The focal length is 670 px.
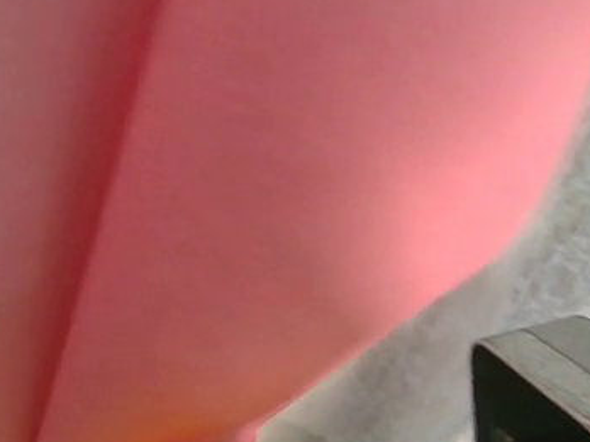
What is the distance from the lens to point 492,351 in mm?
111

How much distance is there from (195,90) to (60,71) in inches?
1.08

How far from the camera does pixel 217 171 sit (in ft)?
0.376

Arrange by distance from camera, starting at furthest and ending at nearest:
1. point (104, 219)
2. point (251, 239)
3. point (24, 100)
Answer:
point (251, 239), point (104, 219), point (24, 100)

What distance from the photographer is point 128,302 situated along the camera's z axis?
0.109 m

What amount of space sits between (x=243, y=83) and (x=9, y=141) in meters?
0.044

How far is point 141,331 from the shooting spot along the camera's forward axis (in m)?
0.113

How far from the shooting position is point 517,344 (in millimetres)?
109

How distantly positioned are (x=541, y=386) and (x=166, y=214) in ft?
0.206

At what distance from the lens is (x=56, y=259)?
0.094 m

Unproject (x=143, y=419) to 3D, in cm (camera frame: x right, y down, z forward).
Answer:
(-2.8, 3.6, 11.9)

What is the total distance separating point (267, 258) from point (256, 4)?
0.047m

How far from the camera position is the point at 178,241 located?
0.373 ft

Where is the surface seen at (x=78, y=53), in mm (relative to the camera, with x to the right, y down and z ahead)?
(-28, -22, 85)

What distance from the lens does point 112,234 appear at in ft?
0.340

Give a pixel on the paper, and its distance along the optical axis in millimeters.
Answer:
[216,85], 109 millimeters

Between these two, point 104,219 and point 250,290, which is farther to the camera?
point 250,290

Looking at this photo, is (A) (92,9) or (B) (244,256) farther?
(B) (244,256)
